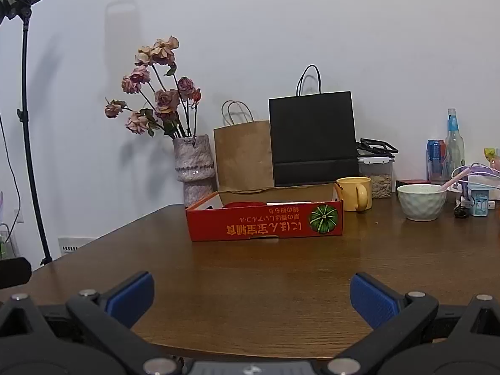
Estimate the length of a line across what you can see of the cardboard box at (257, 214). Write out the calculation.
Real size: about 32.5 cm
Opposite edges: (187, 220), (342, 208)
Size in the image = sqrt((342 - 187)^2 + (220 - 208)^2) = 155 px
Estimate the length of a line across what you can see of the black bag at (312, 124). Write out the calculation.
Real size: about 25.2 cm
Opposite edges: (270, 128), (353, 121)
Size in the image = sqrt((353 - 270)^2 + (128 - 121)^2) = 83 px
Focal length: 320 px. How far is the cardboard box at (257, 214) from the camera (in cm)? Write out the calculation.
Depth = focal length * real size / size in the image = 320 * 32.5 / 155 = 67.1 cm
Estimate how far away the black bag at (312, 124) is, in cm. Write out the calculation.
Depth = focal length * real size / size in the image = 320 * 25.2 / 83 = 97.2 cm
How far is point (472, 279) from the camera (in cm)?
34.7
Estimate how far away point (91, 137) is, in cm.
125.9
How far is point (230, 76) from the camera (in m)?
1.04
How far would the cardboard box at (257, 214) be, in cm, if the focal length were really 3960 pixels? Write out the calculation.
Depth = focal length * real size / size in the image = 3960 * 32.5 / 155 = 830.3 cm
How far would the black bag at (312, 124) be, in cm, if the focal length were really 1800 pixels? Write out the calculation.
Depth = focal length * real size / size in the image = 1800 * 25.2 / 83 = 546.5 cm
